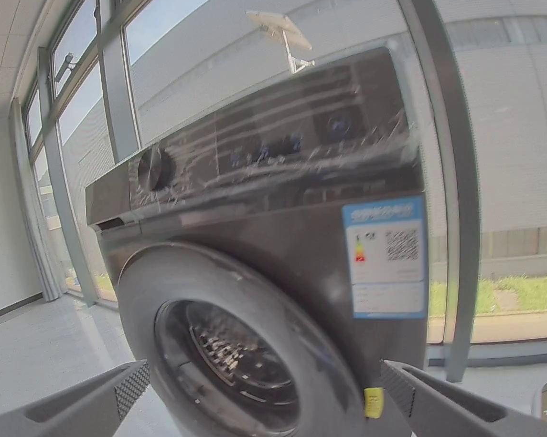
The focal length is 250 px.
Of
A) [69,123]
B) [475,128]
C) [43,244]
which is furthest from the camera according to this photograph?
[43,244]

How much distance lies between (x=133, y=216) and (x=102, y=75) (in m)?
1.39

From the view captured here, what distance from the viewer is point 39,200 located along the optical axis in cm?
248.7

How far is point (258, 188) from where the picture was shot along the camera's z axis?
237 mm

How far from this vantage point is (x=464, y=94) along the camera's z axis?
0.51 meters

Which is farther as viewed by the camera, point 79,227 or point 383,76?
point 79,227

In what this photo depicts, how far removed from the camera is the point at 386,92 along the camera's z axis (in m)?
0.17

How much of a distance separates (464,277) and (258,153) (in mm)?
702

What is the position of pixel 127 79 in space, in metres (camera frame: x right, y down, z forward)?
(-0.853, -0.848, 1.243)

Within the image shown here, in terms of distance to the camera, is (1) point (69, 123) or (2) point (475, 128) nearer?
(2) point (475, 128)

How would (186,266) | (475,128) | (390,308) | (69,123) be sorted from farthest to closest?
(69,123) > (475,128) > (186,266) > (390,308)

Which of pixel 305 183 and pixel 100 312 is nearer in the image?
pixel 305 183

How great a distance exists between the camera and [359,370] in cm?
23.4

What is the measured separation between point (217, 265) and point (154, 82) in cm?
131.4

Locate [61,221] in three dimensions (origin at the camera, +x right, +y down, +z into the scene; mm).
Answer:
(-2072, -11, 1949)

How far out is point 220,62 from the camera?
95.4 centimetres

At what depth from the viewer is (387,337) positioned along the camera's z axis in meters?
0.21

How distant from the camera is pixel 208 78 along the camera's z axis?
3.269ft

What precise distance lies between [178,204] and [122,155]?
1.22 meters

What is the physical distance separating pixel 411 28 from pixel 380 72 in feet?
2.29

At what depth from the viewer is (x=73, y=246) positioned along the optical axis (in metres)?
2.00

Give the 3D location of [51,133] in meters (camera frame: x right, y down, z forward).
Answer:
(-2.197, -0.905, 1.879)

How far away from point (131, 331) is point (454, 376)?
981 mm
